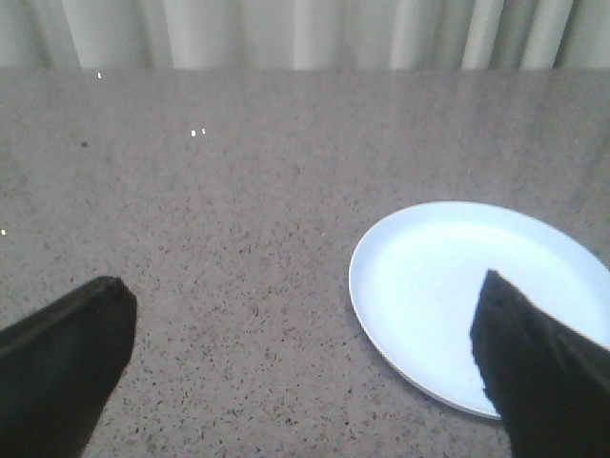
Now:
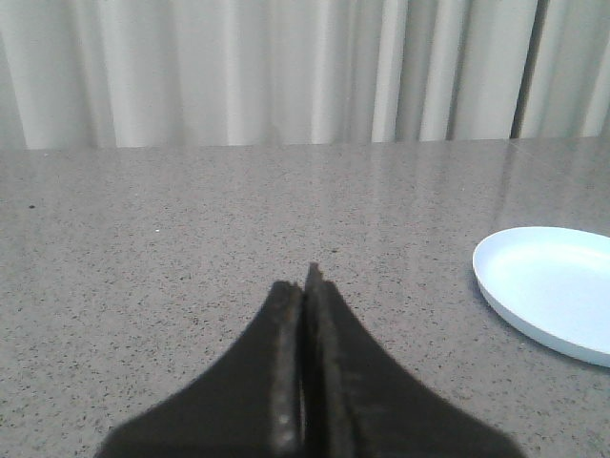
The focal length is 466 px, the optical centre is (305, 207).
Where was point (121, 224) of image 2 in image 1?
[177, 173]
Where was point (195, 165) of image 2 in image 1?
[257, 95]
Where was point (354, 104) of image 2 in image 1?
[445, 20]
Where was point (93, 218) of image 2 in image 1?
[148, 163]
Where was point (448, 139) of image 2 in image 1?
[556, 66]
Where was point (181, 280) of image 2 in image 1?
[240, 253]
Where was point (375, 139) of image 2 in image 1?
[466, 64]
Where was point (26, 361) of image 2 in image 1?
hidden
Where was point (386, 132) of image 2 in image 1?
[481, 56]
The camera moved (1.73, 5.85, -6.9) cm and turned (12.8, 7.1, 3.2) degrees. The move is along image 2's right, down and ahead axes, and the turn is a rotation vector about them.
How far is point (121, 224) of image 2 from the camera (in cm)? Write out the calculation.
Same point in image 1: (177, 173)
Lens distortion: small
Without the rotation = (177, 173) rotated by (-12.8, -7.1, -3.2) degrees = (112, 288)
Shift in y = 288 − 224 = 64 px
Pixels from centre = 288 − 207 = 81 px
Depth = (focal length × move down − pixels from centre × move ahead) ÷ shift = (466 × 5.85 − 81 × (-6.9)) ÷ 64 = (2726.1 − (-558.9)) ÷ 64 = 3285 ÷ 64 = 51.3 cm
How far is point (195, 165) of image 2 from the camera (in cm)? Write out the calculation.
Same point in image 1: (257, 95)
Lens distortion: small
Without the rotation = (257, 95) rotated by (-12.8, -7.1, -3.2) degrees = (196, 204)
Shift in y = 204 − 165 = 39 px
Pixels from centre = 204 − 207 = -3 px
Depth = (focal length × move down − pixels from centre × move ahead) ÷ shift = (466 × 5.85 − (-3) × (-6.9)) ÷ 39 = (2726.1 − 20.7) ÷ 39 = 2705.4 ÷ 39 = 69.4 cm
